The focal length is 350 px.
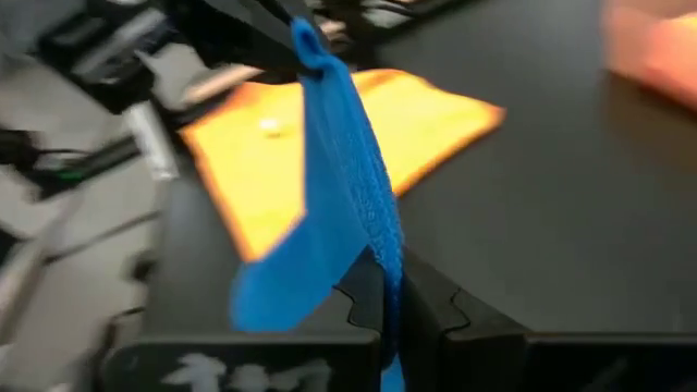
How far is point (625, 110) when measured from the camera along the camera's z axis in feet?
1.07

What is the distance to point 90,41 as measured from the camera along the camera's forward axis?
169mm

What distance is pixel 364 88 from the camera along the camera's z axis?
491mm

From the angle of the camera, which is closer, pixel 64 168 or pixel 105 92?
pixel 105 92

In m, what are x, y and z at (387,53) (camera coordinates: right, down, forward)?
(0.057, -0.223, 0.544)

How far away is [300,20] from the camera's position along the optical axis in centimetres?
16.1

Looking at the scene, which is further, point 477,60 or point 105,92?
point 477,60

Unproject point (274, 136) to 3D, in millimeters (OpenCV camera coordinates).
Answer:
(-104, -85, 489)

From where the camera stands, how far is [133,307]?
366 mm

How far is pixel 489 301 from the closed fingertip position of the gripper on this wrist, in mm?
183

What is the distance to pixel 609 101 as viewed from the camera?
0.34m

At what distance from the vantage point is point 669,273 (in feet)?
0.76

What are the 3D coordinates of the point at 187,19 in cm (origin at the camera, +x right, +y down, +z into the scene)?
(-8.0, -8.8, 17.2)

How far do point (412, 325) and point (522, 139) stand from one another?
0.32 meters

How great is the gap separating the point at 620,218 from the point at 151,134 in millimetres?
584

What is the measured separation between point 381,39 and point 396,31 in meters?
0.03

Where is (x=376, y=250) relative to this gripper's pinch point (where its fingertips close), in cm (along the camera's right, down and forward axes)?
(-0.4, -0.4, -1.5)

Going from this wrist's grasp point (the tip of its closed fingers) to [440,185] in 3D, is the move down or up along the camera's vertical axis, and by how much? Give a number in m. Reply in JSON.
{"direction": "up", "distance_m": 0.031}

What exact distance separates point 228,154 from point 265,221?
0.17m

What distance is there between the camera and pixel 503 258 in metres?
0.27

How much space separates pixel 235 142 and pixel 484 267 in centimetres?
38.5

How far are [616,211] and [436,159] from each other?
0.16m

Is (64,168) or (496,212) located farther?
(64,168)

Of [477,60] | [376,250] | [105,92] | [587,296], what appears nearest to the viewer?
[376,250]

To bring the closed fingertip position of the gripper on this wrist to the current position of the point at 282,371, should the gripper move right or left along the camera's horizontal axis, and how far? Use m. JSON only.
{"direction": "left", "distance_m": 0.017}

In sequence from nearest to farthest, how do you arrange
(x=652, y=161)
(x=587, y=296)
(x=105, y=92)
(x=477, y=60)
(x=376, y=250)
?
1. (x=376, y=250)
2. (x=105, y=92)
3. (x=587, y=296)
4. (x=652, y=161)
5. (x=477, y=60)

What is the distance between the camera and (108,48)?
0.563ft
